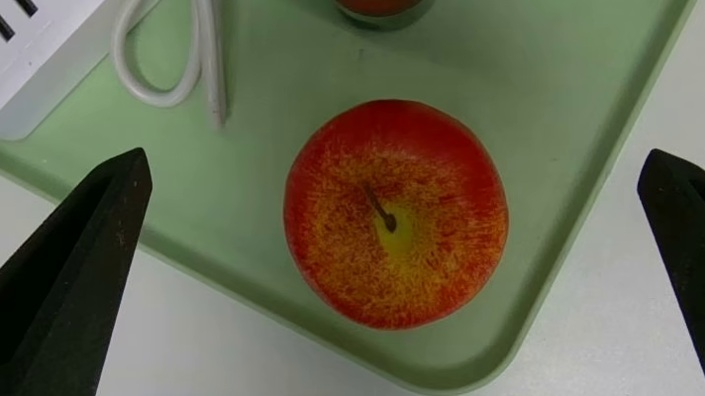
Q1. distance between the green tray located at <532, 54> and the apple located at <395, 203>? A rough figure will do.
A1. 101 millimeters

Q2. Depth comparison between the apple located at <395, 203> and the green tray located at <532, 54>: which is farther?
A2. The green tray

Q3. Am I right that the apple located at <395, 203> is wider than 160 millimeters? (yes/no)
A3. No

